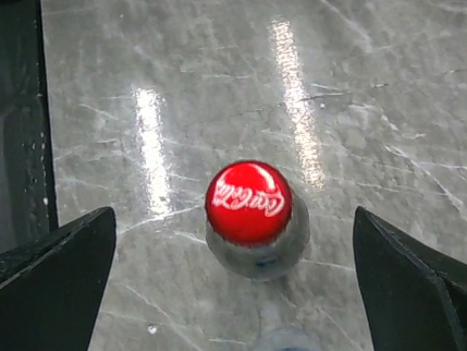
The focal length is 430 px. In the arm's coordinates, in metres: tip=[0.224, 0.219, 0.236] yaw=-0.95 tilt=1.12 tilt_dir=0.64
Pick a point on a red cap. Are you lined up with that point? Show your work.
Red cap: at (249, 194)
Spot straight below the gripper: (231, 218)
Error right in the picture ≈ 0.008 m
Error up in the picture ≈ 0.006 m
Picture right, in the arm's axes = (cos(yaw), sin(yaw)) = (cos(-0.95), sin(-0.95)) = (0.582, -0.813)
Picture up, in the arm's axes = (-sin(yaw), cos(yaw)) = (0.813, 0.582)
Move = error right × picture right + error up × picture up = 0.008 × (0.582, -0.813) + 0.006 × (0.813, 0.582) = (0.010, -0.003) m
Goal = tip + move = (0.224, 0.219) + (0.010, -0.003) = (0.234, 0.216) m
Distance to move = √(0.010² + (-0.003)²) = 0.010 m
Lined up (within 0.02 m)? 0.010 < 0.02, so yes
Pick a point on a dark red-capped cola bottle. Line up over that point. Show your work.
Dark red-capped cola bottle: at (258, 233)
Spot straight below the gripper: (231, 218)
Error right in the picture ≈ 0.010 m
Error up in the picture ≈ -0.006 m
Picture right, in the arm's axes = (cos(yaw), sin(yaw)) = (cos(-0.95), sin(-0.95)) = (0.582, -0.813)
Picture up, in the arm's axes = (-sin(yaw), cos(yaw)) = (0.813, 0.582)
Move = error right × picture right + error up × picture up = 0.010 × (0.582, -0.813) + (-0.006) × (0.813, 0.582) = (0.001, -0.012) m
Goal = tip + move = (0.224, 0.219) + (0.001, -0.012) = (0.225, 0.207) m
Distance to move = √(0.001² + (-0.012)²) = 0.012 m
Lined up already (within 0.02 m)? 0.012 < 0.02, so yes
